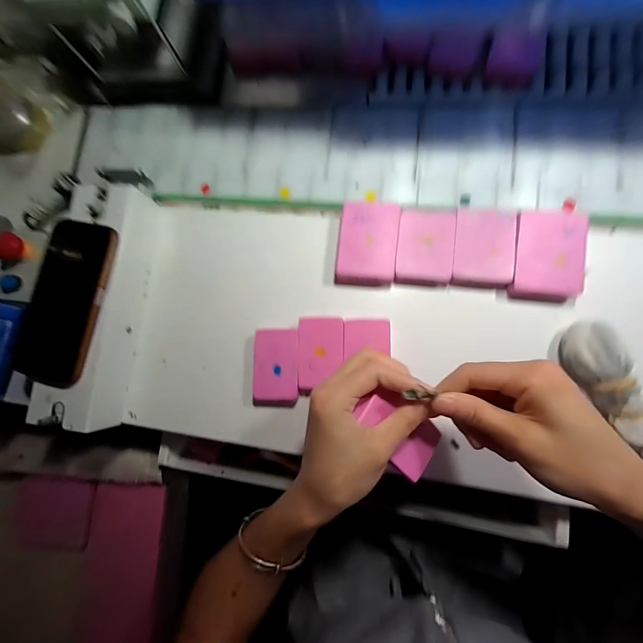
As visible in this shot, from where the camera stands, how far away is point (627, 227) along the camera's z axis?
29.6 cm

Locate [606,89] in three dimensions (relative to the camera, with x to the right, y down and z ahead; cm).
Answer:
(29.5, -24.0, 31.8)

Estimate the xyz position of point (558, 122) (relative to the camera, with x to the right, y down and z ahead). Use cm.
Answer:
(23.8, -19.9, 30.8)

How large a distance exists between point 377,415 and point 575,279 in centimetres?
22.7

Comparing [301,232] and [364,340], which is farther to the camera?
[301,232]

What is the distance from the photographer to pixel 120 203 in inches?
12.59

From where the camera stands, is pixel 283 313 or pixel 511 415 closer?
pixel 511 415

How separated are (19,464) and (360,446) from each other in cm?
52.2

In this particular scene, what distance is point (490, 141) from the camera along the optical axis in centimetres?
31.6

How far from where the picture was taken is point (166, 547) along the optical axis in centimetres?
39.3

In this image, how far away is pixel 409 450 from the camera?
0.732 feet

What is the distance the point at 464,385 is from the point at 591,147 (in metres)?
0.291

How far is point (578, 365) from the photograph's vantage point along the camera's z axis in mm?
267

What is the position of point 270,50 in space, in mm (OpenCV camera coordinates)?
(-58, -313, 355)

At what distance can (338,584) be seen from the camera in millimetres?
355

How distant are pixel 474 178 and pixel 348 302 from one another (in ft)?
0.590

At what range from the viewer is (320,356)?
0.300m

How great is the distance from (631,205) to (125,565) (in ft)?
2.536

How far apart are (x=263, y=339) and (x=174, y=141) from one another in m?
0.266

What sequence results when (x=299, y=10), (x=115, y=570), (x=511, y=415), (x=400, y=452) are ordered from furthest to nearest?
(x=115, y=570) > (x=299, y=10) > (x=400, y=452) > (x=511, y=415)

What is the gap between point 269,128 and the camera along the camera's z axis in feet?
1.166

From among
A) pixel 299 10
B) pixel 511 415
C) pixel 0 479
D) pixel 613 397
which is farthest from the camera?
pixel 0 479

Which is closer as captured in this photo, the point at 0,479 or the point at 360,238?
the point at 360,238
